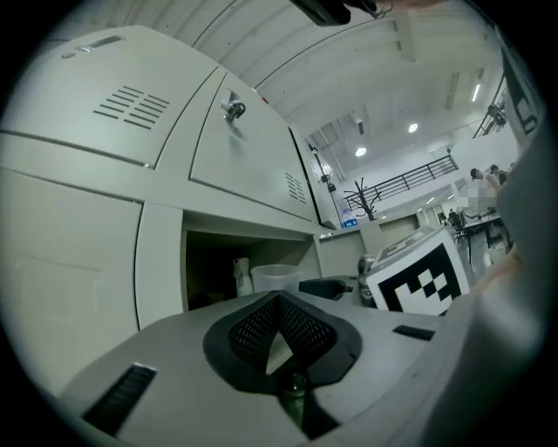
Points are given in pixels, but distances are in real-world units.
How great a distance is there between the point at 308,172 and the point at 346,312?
37.0 centimetres

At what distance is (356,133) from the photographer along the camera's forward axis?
359.9 centimetres

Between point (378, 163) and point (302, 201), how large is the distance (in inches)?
243.49

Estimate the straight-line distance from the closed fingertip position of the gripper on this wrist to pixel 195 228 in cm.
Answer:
10.0

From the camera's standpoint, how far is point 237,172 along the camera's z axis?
15.2 cm

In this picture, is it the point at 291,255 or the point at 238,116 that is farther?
the point at 291,255

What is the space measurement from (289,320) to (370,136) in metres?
5.829

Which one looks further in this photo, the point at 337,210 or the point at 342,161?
the point at 342,161

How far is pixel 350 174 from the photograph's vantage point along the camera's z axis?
5.241 m

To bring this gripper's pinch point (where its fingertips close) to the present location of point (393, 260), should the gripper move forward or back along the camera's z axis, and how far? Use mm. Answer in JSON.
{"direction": "back", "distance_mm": 41}

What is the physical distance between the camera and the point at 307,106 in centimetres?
113.2

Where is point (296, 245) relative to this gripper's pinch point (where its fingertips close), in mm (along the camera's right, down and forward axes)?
(33, 1, 213)

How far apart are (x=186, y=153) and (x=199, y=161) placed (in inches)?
0.59

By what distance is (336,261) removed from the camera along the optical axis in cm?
26.0

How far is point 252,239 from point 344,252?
8.82 inches

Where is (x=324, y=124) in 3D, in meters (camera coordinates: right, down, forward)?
(0.475, -1.047, 1.153)

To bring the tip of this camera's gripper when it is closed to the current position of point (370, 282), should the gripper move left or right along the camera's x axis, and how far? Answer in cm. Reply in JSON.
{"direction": "right", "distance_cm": 5.0}

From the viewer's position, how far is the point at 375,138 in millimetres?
3736

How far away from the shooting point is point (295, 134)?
16.77 inches

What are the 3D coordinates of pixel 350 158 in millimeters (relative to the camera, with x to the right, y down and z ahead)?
(2844, -2612, 4569)

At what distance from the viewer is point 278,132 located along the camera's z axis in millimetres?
327

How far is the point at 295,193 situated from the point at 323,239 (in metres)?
0.116

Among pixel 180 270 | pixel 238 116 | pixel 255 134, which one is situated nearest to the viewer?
pixel 180 270

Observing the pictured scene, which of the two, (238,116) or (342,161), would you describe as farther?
(342,161)

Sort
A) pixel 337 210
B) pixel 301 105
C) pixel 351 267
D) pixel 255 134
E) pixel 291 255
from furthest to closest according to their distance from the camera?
pixel 301 105 → pixel 337 210 → pixel 291 255 → pixel 351 267 → pixel 255 134

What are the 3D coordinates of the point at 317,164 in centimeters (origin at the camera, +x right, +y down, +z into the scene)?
(18.5, -28.8, 59.4)

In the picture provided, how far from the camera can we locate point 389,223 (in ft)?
0.781
